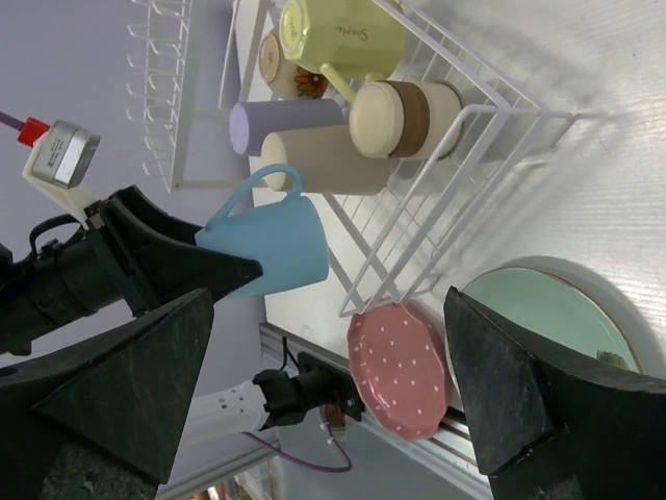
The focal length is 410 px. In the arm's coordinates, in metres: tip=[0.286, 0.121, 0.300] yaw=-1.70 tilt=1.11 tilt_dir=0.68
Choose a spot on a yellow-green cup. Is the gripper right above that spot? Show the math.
Yellow-green cup: at (340, 39)
Spot straight below the gripper: (651, 227)
Error right in the image ≈ -0.227 m
Error up in the image ≈ 0.164 m
Image right, in the arm's axes = (cos(yaw), sin(yaw)) = (cos(-1.70), sin(-1.70)) = (-0.129, -0.992)
Image up, in the arm's axes = (-sin(yaw), cos(yaw)) = (0.992, -0.129)
Move = error right × image right + error up × image up = -0.227 × (-0.129, -0.992) + 0.164 × (0.992, -0.129) = (0.192, 0.204) m
Target = tip + move = (0.286, 0.121) + (0.192, 0.204) = (0.478, 0.325) m
Length of the move = √(0.192² + 0.204²) = 0.280 m
Lined up (within 0.02 m)? 0.280 ≥ 0.02, so no
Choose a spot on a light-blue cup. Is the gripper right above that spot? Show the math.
Light-blue cup: at (281, 234)
Spot straight below the gripper: (651, 227)
Error right in the image ≈ -0.186 m
Error up in the image ≈ -0.010 m
Image right, in the arm's axes = (cos(yaw), sin(yaw)) = (cos(-1.70), sin(-1.70)) = (-0.129, -0.992)
Image up, in the arm's axes = (-sin(yaw), cos(yaw)) = (0.992, -0.129)
Move = error right × image right + error up × image up = -0.186 × (-0.129, -0.992) + (-0.010) × (0.992, -0.129) = (0.014, 0.186) m
Target = tip + move = (0.286, 0.121) + (0.014, 0.186) = (0.300, 0.307) m
Length of the move = √(0.014² + 0.186²) = 0.187 m
Lined up (within 0.02 m)? 0.187 ≥ 0.02, so no
